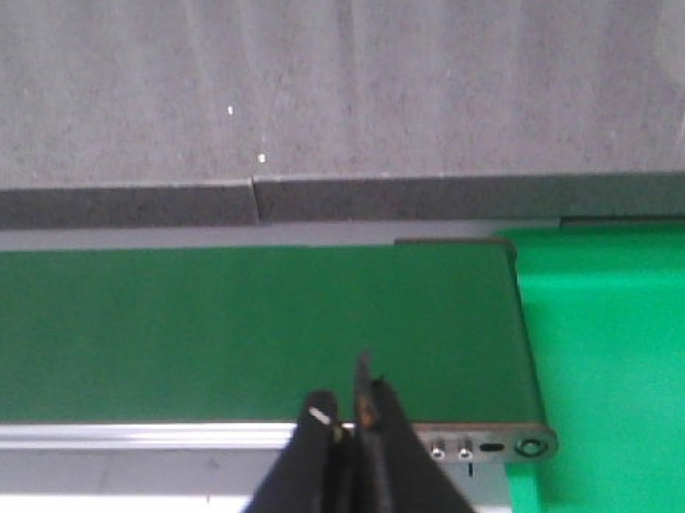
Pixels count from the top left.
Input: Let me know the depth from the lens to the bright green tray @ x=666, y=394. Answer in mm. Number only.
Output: 466
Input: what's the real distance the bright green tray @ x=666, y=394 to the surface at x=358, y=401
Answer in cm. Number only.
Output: 41.4
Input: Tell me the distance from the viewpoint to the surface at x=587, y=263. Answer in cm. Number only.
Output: 54.8
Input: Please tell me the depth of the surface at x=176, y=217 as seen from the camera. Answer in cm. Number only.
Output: 53.9
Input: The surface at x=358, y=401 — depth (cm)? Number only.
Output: 11.2
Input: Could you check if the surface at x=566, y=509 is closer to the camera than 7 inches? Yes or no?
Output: No
